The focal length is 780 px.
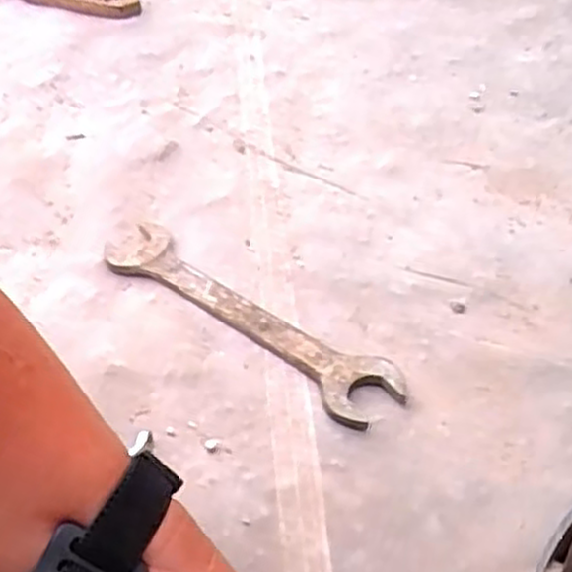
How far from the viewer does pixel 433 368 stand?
58.4cm

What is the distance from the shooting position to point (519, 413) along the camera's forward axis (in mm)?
548

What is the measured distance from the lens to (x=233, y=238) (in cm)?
67.7

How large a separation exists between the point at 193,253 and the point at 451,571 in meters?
0.326

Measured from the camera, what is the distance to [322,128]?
2.511ft

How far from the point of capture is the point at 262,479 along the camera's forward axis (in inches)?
20.49

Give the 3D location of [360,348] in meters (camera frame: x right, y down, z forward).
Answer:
(0.056, 0.047, 0.593)

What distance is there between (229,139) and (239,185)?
6.7 centimetres

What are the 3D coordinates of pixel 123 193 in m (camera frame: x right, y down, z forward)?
(-0.149, -0.085, 0.710)

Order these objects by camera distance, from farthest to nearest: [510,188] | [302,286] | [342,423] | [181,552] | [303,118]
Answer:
[303,118] → [510,188] → [302,286] → [342,423] → [181,552]

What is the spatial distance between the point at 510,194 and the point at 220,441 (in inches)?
13.59

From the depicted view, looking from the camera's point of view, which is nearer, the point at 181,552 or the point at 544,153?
the point at 181,552

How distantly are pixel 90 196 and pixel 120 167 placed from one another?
4.4 centimetres

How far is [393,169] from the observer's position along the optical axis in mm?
733

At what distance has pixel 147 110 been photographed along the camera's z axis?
79.3 centimetres

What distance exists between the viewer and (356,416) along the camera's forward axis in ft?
1.820

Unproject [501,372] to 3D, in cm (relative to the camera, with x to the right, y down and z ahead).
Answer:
(15.5, 6.2, 57.4)

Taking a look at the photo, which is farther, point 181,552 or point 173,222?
point 173,222

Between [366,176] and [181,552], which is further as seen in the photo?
[366,176]

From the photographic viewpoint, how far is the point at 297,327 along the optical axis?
60.2 cm

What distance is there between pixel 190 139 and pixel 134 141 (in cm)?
5.6

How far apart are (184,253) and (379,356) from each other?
7.61 inches

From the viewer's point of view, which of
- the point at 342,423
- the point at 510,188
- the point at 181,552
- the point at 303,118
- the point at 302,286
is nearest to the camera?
the point at 181,552
